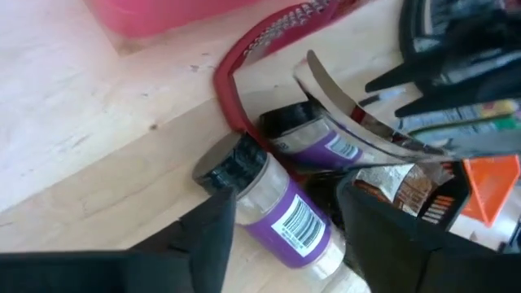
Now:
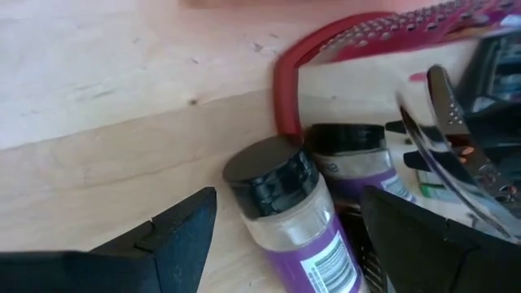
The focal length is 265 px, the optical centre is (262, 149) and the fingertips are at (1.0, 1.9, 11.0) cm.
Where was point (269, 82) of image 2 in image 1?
[212, 92]
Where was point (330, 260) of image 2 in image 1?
[295, 218]
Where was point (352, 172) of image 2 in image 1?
[300, 145]
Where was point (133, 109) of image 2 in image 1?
[107, 146]
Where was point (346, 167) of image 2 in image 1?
[293, 142]
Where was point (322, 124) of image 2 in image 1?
[268, 112]
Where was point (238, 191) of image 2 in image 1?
[205, 185]
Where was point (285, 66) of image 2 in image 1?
[221, 76]
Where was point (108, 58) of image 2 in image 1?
[75, 112]
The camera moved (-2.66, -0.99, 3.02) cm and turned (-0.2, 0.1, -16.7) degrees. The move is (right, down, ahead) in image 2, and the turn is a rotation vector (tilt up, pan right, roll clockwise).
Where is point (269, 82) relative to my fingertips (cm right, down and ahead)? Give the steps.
In image 1: (212, 92)
Lens distortion: small
Without the rotation = (212, 92) rotated by (0.2, -0.1, 16.7) degrees = (230, 79)
Parallax in x = 230 - 269 = -39 px
Pixels from centre = 230 - 262 = -32 px
Depth = (focal length × move right - pixels from centre × move ahead) / parallax = (265 × (-2.66) - (-32) × 3.02) / (-39) = (-704.9 - (-96.64)) / (-39) = -608.26 / (-39) = 15.6 cm
Right of the camera = (x - centre x) × depth / focal length = (269 - 262) × 15.6 / 265 = 0.4 cm
Down from the camera = (y - centre y) × depth / focal length = (82 - 149) × 15.6 / 265 = -3.9 cm
From the fingertips = (right, down, depth) - fingertips = (0.4, -3.9, 15.6) - (1.0, 1.9, 11.0) = (-0.6, -5.8, 4.6) cm
Between the fingers? no
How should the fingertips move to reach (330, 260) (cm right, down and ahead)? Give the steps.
In image 1: (295, 218)
Lens distortion: small
Without the rotation = (295, 218) rotated by (0.2, -0.1, 16.7) degrees = (273, 224)
Parallax in x = 273 - 330 = -57 px
Pixels from centre = 273 - 262 = 11 px
Depth = (focal length × move right - pixels from centre × move ahead) / parallax = (265 × (-2.66) - 11 × 3.02) / (-57) = (-704.9 - 33.22) / (-57) = -738.12 / (-57) = 12.9 cm
Right of the camera = (x - centre x) × depth / focal length = (330 - 262) × 12.9 / 265 = 3.3 cm
Down from the camera = (y - centre y) × depth / focal length = (260 - 149) × 12.9 / 265 = 5.4 cm
From the fingertips = (right, down, depth) - fingertips = (3.3, 5.4, 12.9) - (1.0, 1.9, 11.0) = (2.3, 3.5, 1.9) cm
Between the fingers? no
